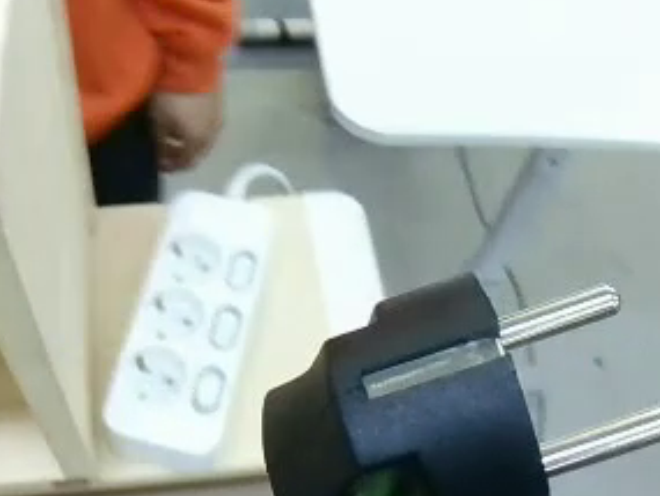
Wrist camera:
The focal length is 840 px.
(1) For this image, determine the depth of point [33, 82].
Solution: 0.326 meters
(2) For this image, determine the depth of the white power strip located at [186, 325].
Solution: 0.496 meters
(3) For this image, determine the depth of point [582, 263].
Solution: 1.803 meters
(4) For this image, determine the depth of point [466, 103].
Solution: 0.771 meters
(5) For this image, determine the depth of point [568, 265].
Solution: 1.793 meters
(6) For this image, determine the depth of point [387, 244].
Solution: 1.753 meters
